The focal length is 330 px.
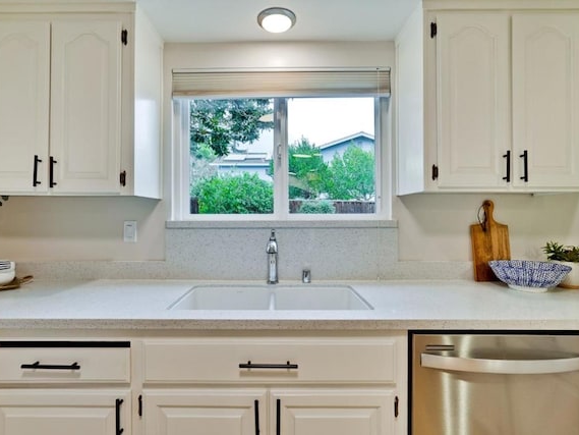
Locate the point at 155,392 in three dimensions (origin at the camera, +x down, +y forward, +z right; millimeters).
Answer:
(609, 1142, -468)

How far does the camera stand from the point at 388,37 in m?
1.81

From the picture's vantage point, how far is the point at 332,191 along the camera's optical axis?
193cm

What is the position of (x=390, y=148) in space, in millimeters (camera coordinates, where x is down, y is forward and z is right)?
(-388, 1885, 563)

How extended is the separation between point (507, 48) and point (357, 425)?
1695mm

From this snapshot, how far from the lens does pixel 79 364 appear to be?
1130 millimetres

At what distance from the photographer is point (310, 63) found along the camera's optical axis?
5.97 ft

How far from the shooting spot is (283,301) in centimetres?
173

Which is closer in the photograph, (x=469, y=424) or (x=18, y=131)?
(x=469, y=424)

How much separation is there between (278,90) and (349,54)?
1.45 ft

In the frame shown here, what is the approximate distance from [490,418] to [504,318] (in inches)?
13.5

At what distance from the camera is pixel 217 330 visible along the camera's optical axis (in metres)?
1.16

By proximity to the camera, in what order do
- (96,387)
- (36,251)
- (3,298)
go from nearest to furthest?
(96,387) → (3,298) → (36,251)

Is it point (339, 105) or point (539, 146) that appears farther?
point (339, 105)

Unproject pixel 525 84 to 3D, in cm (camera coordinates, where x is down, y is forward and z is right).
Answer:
(-60, 153, 106)

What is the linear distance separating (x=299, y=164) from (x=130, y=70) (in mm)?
960

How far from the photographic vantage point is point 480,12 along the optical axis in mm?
1527

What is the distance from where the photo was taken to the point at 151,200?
5.92ft

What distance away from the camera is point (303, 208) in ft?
6.30

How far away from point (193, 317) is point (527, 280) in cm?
147

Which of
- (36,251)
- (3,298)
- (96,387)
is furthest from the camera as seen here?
(36,251)

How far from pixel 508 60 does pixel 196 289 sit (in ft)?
5.96

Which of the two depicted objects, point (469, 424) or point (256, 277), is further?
point (256, 277)
